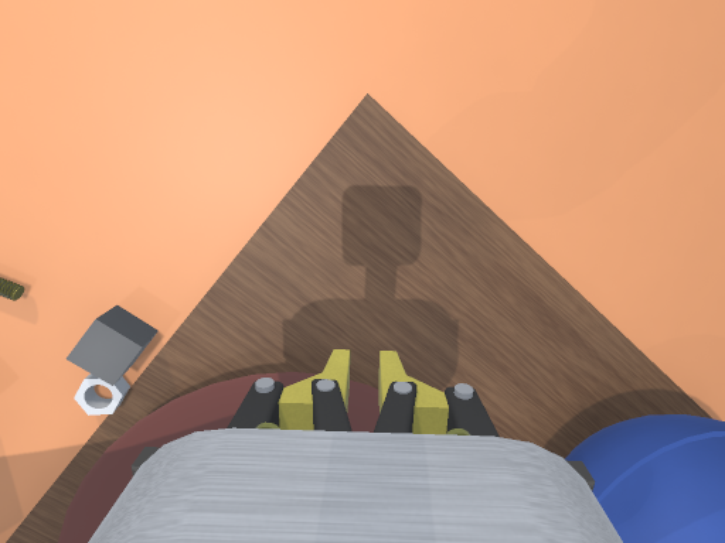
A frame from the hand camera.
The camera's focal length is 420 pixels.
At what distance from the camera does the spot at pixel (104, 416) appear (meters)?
0.221
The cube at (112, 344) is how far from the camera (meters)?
0.191
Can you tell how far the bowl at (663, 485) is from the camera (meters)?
0.278
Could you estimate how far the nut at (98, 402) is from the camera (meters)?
0.212
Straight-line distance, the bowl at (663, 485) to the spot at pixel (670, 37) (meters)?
0.277
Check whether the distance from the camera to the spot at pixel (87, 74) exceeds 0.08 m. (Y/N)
Y.
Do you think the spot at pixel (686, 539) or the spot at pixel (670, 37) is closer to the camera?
spot at pixel (670, 37)
